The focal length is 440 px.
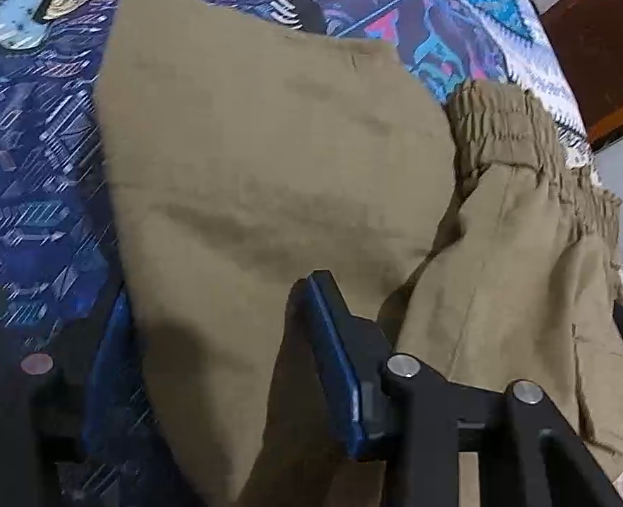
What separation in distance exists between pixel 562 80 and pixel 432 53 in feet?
1.00

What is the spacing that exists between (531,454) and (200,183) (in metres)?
0.10

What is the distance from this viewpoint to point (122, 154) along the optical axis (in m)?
0.10

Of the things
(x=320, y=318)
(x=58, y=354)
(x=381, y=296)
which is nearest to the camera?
(x=58, y=354)

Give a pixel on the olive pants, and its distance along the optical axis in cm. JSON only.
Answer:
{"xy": [278, 170], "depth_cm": 12.4}

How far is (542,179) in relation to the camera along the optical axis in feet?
0.55

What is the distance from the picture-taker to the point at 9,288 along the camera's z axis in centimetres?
12.6

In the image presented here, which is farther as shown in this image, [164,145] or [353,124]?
[353,124]

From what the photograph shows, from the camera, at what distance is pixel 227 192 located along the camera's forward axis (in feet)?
0.38

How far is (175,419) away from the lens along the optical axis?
103mm

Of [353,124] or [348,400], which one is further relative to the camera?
[353,124]

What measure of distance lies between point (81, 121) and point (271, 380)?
11.9 centimetres

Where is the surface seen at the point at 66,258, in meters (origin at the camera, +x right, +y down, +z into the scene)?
(-0.078, 0.004, 0.124)

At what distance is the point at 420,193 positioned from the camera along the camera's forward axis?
6.02 inches

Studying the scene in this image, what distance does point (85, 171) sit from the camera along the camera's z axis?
139 millimetres

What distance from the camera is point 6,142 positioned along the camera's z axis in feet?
0.46

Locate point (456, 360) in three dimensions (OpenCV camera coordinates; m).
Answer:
(0.045, 0.034, 0.126)

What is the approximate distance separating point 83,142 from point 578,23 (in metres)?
2.44
